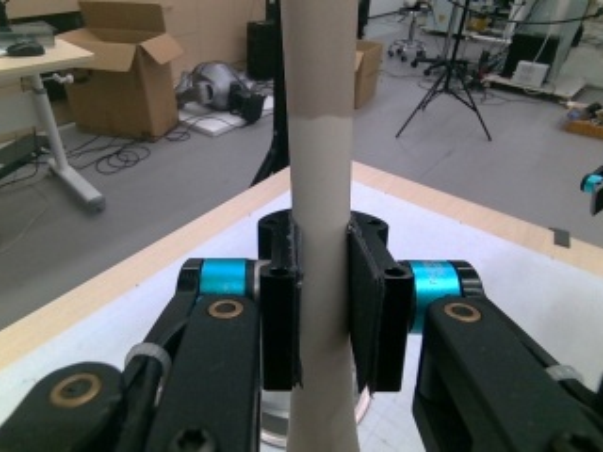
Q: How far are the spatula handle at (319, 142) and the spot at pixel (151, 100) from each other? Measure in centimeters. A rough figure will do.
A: 234
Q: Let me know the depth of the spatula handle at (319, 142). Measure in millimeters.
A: 82
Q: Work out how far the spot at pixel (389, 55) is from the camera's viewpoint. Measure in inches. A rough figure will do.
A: 162
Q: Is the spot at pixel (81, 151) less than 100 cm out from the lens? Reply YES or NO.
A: NO.
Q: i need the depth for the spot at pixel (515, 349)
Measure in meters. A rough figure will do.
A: 0.06
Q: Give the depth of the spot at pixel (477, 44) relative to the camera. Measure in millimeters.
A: 4167
